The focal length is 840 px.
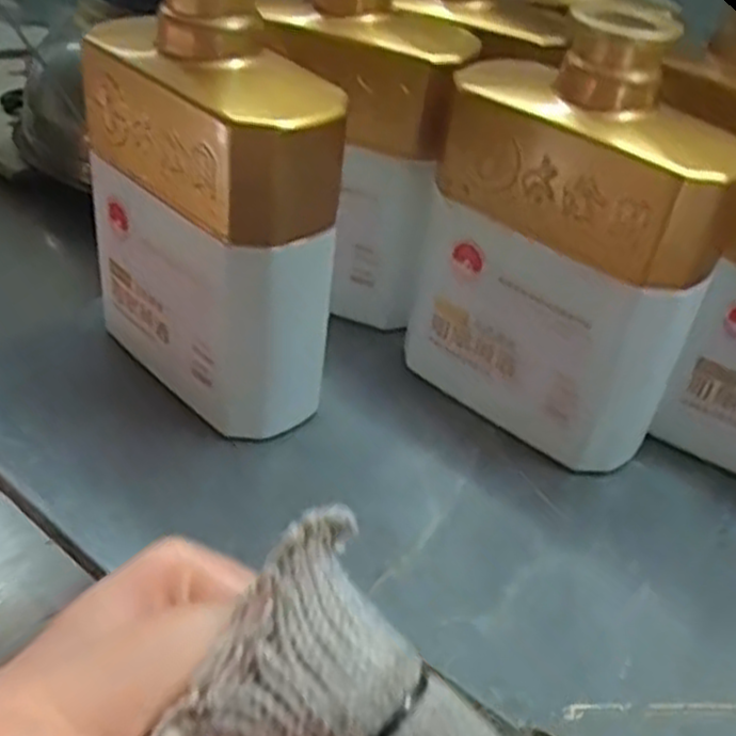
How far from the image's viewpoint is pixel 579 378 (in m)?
0.329

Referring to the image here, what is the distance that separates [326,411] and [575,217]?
13.5 cm

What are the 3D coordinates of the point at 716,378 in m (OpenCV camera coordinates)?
(0.142, 0.004, 0.343)

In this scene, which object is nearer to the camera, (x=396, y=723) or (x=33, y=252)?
(x=396, y=723)

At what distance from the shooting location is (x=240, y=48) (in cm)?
28.8

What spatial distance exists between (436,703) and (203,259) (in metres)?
0.207

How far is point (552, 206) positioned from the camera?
302mm

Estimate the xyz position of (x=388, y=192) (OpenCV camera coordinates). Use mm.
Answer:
(9, -77, 369)

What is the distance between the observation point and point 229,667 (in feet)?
0.394

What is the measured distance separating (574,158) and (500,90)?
0.040 meters

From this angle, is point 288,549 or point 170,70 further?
point 170,70

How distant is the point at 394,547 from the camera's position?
313mm

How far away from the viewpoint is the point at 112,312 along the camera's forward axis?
14.75 inches

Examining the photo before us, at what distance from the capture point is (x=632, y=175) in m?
0.280

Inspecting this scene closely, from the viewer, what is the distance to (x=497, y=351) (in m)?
0.350

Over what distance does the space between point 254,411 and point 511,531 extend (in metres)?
0.111

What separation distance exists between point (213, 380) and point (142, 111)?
0.103m

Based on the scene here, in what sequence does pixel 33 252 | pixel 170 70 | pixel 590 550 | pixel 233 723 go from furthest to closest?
pixel 33 252 → pixel 590 550 → pixel 170 70 → pixel 233 723

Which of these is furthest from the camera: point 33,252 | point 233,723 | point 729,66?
point 33,252

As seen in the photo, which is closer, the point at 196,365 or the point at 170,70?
the point at 170,70

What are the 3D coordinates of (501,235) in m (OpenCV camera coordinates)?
(0.052, -0.051, 0.326)

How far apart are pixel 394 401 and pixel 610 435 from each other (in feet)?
0.312

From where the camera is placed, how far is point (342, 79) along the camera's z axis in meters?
0.345
